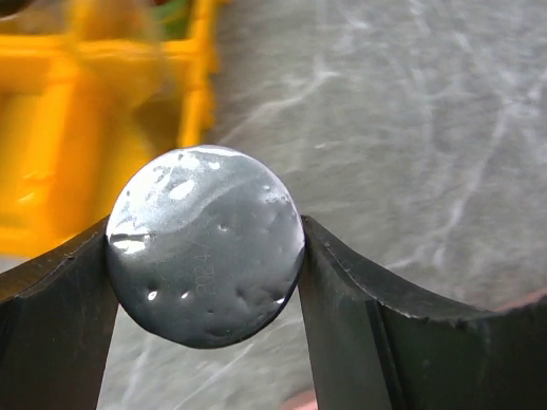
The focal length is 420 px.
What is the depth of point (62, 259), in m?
0.10
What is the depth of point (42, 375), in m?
0.08
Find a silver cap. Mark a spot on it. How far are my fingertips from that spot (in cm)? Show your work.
Where the fingertips would meet: pixel (209, 224), depth ≈ 14.9 cm
Silver cap: pixel (207, 243), depth ≈ 11.4 cm
Forward = object depth - fingertip depth = 11.4 - 14.9 = -3.5 cm
Right of the fingertips ≈ 0.1 cm
Down from the fingertips ≈ 0.1 cm
Straight-line distance = sqrt(forward^2 + right^2 + down^2) = sqrt((-3.5)^2 + 0.1^2 + 0.1^2) = 3.5 cm
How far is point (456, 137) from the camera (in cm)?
38.0
